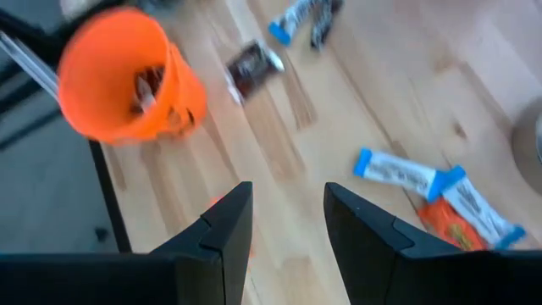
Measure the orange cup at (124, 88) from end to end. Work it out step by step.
Physical span ≈ 15.7 cm
Opposite edges: (82, 27), (157, 135)
Span in the image = √((157 - 82)² + (135 - 27)²) = 131 px
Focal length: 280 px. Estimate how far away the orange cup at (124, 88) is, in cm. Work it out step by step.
Depth = focal length × physical span / span in the image = 280 × 15.7 / 131 = 33.6 cm
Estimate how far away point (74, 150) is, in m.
1.512
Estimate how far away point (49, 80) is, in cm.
40.0
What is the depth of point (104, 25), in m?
0.317
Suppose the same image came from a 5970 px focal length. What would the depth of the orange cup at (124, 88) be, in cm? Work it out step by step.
Depth = focal length × physical span / span in the image = 5970 × 15.7 / 131 = 715.5 cm
